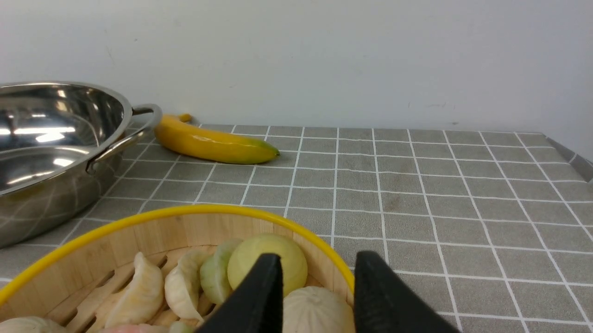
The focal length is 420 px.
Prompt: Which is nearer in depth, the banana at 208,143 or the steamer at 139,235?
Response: The steamer is the nearer one.

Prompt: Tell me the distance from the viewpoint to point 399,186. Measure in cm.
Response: The depth is 46.8 centimetres.

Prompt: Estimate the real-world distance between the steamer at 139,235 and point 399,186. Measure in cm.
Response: Best guess: 27.5 centimetres.

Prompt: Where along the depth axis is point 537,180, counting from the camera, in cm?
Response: Point 537,180 sits about 48.3 centimetres away.

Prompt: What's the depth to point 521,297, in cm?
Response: Somewhere near 33.2 centimetres.

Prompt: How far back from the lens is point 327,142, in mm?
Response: Its depth is about 560 millimetres.

